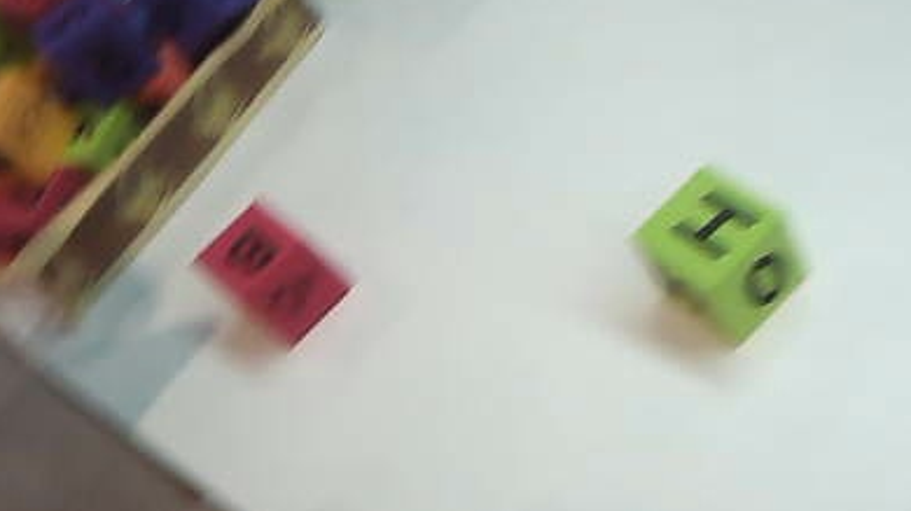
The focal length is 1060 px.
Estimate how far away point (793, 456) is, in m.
0.45
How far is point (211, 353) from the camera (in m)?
0.60
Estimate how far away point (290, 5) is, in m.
0.71
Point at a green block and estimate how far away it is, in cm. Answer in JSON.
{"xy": [718, 246], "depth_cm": 45.4}
